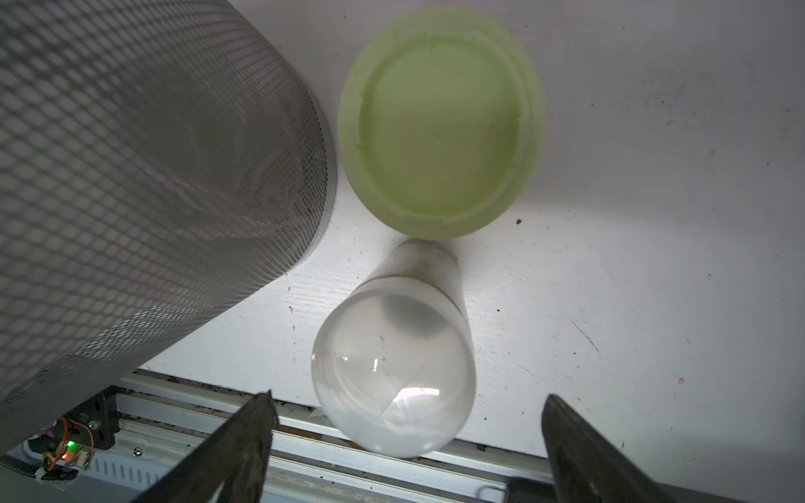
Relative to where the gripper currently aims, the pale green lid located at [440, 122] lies 1 cm to the right and 8 cm up.
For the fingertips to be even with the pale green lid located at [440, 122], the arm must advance 6 cm.
